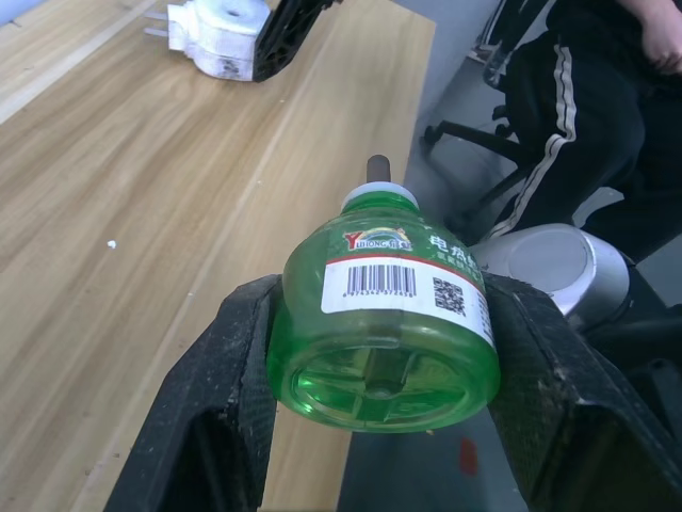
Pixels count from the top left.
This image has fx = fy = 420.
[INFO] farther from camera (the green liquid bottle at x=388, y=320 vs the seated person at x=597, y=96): seated person
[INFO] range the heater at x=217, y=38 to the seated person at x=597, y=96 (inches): 33
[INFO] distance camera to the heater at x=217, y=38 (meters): 0.29
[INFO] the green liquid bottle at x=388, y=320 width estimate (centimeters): 5
